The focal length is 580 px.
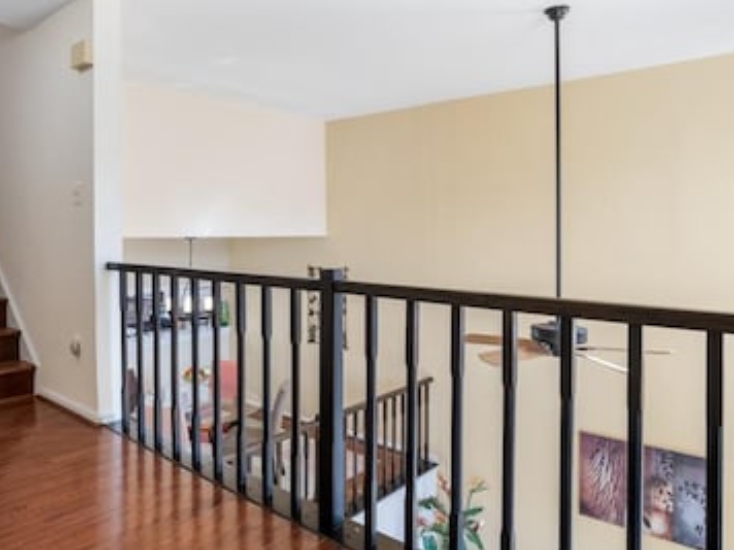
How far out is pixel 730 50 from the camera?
14.0 ft

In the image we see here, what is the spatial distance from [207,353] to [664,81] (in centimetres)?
504

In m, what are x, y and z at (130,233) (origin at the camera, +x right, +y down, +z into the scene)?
(-1.95, -0.34, 4.49)

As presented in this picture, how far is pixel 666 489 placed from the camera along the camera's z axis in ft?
15.6

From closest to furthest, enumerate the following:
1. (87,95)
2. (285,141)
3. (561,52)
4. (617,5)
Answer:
(87,95) → (617,5) → (561,52) → (285,141)

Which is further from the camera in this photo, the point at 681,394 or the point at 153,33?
the point at 681,394

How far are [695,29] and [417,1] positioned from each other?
1825mm

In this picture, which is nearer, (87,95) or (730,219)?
(87,95)

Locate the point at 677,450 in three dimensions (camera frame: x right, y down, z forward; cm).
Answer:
(213, 122, 461)

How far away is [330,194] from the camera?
254 inches

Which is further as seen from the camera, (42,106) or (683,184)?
(683,184)

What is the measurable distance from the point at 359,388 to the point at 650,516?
2739mm

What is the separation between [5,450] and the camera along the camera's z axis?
2565mm

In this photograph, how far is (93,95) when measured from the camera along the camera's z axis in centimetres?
278

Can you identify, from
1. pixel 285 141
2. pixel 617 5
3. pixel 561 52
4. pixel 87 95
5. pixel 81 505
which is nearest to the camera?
pixel 81 505

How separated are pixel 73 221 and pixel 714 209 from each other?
4.23 m

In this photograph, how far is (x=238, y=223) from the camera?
544cm

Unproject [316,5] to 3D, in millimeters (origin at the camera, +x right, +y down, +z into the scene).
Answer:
(-287, -1472, 3058)

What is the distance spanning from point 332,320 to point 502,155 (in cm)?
364

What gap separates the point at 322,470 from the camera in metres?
2.11

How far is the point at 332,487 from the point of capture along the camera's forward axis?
210 cm

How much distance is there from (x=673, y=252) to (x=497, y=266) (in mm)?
1283

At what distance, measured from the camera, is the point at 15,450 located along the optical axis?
8.45ft
